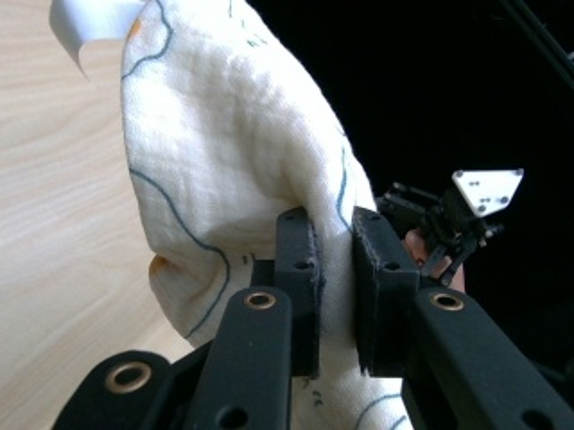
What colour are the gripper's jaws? Black
Of point <241, 58> and point <305, 323>, which is a longer way from the camera? Use a full sentence. As for point <241, 58> and point <305, 323>, the farther away is point <241, 58>.
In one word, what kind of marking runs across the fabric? Lines
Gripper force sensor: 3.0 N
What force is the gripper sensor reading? The gripper force sensor reads 3.0 N.
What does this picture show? A robot gripper is pinching a piece of pale fabric beside a light wooden surface, with a dark area and another mechanical device on the right.
